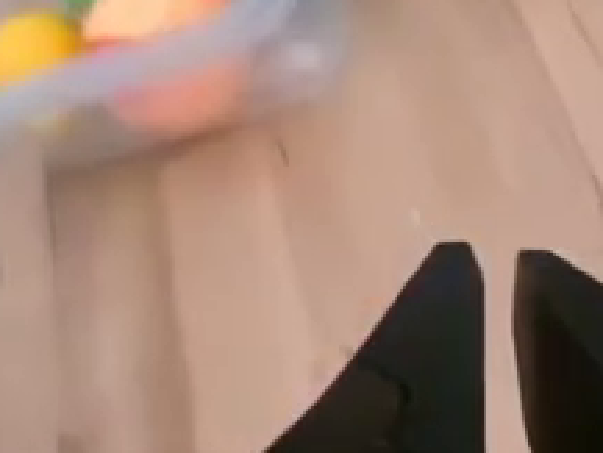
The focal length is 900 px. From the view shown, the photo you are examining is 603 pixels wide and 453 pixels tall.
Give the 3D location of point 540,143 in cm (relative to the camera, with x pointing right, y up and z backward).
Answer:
(6.7, 2.3, -24.4)

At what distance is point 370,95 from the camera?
28.2 centimetres

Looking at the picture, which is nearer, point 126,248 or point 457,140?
point 457,140

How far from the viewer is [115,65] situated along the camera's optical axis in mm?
259

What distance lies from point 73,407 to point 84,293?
3.8cm

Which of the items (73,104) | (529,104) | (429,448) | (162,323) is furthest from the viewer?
(162,323)

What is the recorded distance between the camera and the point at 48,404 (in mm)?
307

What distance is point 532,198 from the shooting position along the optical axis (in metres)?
0.24

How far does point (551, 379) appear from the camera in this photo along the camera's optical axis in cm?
8.4

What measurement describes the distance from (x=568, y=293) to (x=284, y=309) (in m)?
0.18

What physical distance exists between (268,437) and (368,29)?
131 millimetres

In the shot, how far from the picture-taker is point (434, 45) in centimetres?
27.5

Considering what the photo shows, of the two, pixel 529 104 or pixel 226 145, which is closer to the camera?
pixel 529 104

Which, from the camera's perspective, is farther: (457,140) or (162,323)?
(162,323)

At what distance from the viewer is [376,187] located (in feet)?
0.88

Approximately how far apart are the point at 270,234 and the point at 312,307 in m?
0.03

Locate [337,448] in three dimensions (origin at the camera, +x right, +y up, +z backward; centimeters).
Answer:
(0.3, -1.5, -6.2)

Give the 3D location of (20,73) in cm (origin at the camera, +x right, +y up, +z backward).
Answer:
(-9.6, 5.3, -31.8)

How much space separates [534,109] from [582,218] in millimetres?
37

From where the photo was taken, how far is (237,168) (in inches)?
11.81

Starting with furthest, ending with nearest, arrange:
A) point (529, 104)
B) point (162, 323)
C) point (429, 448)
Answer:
point (162, 323) → point (529, 104) → point (429, 448)

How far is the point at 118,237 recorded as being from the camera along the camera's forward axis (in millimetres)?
318

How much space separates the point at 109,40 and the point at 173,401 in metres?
0.12
